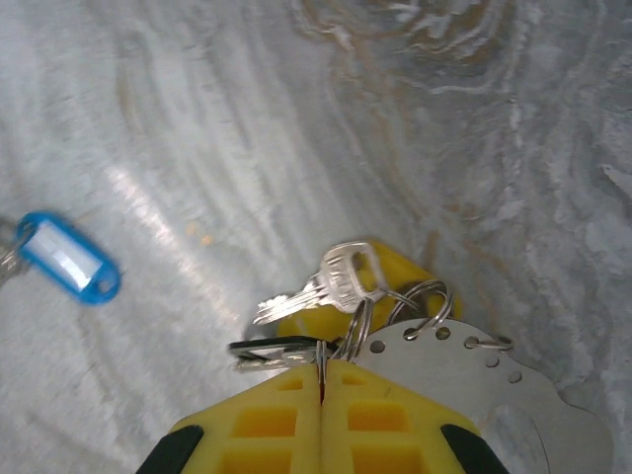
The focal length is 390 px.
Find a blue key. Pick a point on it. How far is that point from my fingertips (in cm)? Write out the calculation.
Where the fingertips would meet: at (321, 383), depth ≈ 9.3 cm
Blue key: at (53, 246), depth ≈ 15.8 cm
Forward = object depth − fingertip depth = 15.8 − 9.3 = 6.5 cm
Right of the fingertips ≈ -11.0 cm
Down from the fingertips ≈ -3.2 cm
Straight-line distance = √(forward² + right² + down²) = √(6.5² + (-11.0)² + (-3.2)²) = 13.2 cm
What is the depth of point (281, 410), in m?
0.071
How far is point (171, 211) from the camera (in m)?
0.151
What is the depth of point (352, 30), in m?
0.135
